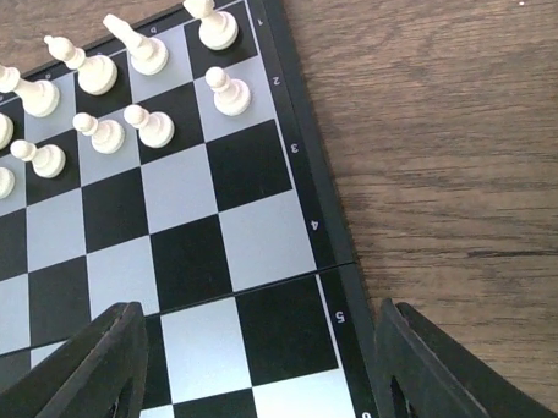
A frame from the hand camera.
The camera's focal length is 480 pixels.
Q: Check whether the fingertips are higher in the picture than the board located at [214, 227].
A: nope
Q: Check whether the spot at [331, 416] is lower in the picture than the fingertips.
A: yep
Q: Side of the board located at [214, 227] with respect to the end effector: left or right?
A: left
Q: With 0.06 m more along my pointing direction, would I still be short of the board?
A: yep
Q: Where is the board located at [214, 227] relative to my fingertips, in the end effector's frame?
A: 0.018 m to the left, 0.033 m down, 0.088 m forward
